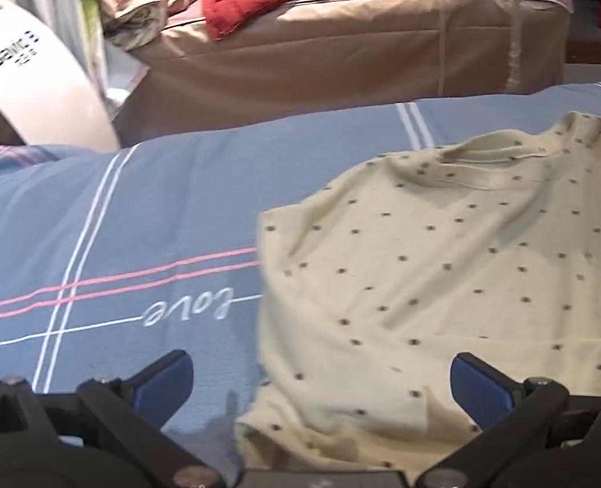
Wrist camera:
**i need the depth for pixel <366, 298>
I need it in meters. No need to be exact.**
It's 0.25 meters away.

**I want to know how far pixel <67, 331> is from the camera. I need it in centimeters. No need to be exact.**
28 centimeters or so.

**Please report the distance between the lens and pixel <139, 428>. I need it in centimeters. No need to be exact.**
Roughly 7 centimeters from the viewpoint.

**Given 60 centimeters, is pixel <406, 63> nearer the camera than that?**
Nope

